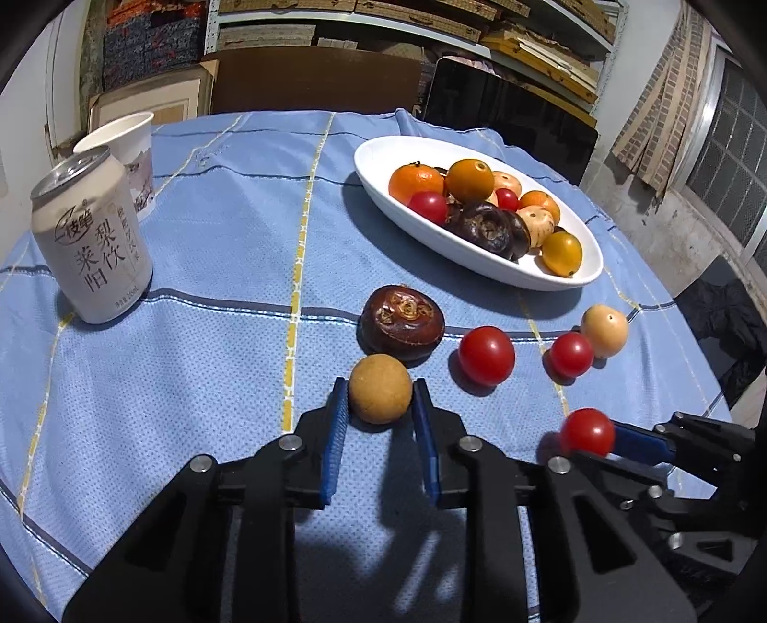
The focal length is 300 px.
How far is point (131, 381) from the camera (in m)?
0.107
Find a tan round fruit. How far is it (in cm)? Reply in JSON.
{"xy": [603, 325], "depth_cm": 16.8}
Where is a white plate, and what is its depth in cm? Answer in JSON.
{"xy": [379, 156], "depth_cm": 26.4}
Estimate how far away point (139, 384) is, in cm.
10.8
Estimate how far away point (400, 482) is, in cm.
11.1
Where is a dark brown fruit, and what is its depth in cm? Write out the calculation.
Pixel: (400, 323)
Opposite edges: (363, 310), (442, 336)
Span in the image = √((442 − 363)² + (336 − 310)²) = 83 px
True span ≈ 4.1 cm
Depth = focal length × true span / span in the image = 300 × 4.1 / 83 = 14.8 cm
